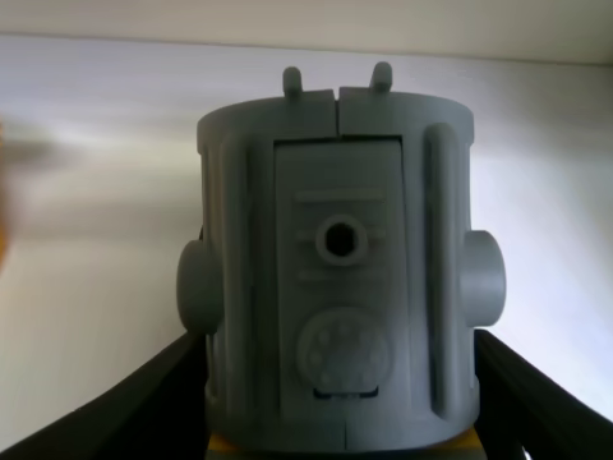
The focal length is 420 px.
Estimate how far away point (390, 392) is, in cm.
6.2
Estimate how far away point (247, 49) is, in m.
0.197
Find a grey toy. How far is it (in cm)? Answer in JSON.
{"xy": [342, 275], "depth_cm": 6.3}
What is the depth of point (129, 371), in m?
0.129
